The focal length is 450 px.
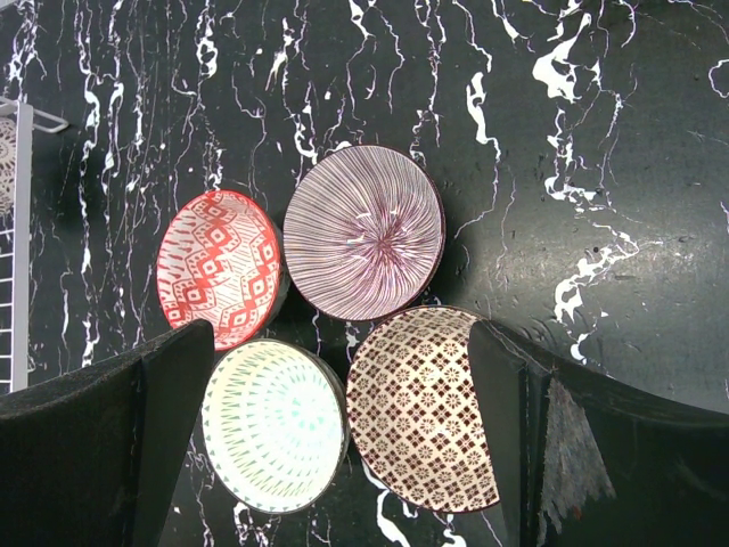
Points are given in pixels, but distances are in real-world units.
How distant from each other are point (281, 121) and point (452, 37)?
0.153 meters

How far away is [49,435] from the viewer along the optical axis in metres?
0.066

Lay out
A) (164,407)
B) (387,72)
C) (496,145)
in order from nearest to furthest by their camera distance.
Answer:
(164,407), (496,145), (387,72)

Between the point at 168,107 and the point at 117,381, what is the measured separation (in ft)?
1.408

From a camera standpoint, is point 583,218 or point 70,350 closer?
point 583,218

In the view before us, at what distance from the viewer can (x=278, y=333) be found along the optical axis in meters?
0.364

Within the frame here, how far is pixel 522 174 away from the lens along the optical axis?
0.298 meters

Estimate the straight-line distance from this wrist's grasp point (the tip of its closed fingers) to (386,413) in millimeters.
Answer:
164

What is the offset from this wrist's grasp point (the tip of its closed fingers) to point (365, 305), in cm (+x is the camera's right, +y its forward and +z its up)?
(0.8, 14.6, -0.2)

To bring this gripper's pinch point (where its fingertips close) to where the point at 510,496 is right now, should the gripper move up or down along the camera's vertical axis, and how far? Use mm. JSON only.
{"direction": "down", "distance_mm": 39}

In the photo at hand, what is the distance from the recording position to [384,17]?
0.349 m

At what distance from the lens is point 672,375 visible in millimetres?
256

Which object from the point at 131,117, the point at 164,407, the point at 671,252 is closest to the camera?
the point at 164,407

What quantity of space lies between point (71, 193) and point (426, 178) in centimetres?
43.9

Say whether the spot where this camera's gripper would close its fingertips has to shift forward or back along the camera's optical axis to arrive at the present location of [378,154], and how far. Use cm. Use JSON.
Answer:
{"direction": "forward", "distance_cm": 13.6}

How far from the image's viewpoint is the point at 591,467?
0.077 meters

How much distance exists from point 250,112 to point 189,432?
0.338 m

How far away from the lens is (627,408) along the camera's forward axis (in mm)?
74

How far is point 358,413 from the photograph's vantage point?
0.277m

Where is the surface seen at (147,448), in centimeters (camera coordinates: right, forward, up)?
(-4.9, 9.9, -3.8)

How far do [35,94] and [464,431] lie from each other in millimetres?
621

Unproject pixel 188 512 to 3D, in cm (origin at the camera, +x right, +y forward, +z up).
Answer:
(-15.9, 39.9, -21.1)

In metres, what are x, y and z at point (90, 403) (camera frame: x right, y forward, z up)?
(-0.048, 0.078, -0.022)

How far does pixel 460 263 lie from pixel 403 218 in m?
0.051

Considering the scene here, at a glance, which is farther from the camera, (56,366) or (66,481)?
(56,366)

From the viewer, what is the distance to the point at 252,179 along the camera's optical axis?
39.3cm

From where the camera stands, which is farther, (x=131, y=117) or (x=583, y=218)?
(x=131, y=117)
